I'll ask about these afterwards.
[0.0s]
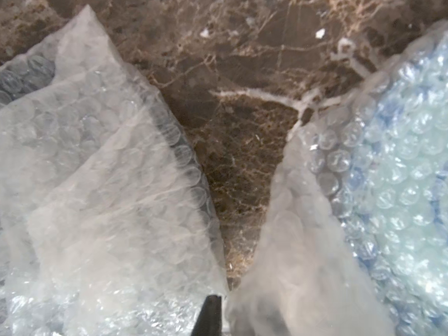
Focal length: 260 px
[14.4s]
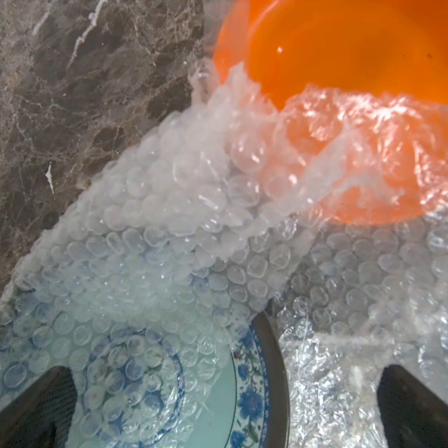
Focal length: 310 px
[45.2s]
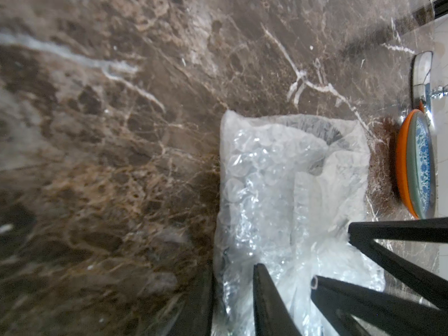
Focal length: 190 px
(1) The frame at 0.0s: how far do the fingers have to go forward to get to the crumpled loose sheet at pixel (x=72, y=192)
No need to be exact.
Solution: Estimated 0.04 m.
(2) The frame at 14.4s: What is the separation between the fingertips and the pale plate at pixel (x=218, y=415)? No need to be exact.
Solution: Estimated at 0.08 m.
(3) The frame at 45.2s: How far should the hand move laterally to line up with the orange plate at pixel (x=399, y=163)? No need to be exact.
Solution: It comes to 0.22 m to the right.
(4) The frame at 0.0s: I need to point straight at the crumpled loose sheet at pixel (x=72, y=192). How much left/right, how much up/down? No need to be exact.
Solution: The offset is 0.07 m to the left and 0.03 m up.
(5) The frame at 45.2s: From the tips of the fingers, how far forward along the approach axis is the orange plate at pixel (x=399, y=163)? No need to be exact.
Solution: 0.16 m.
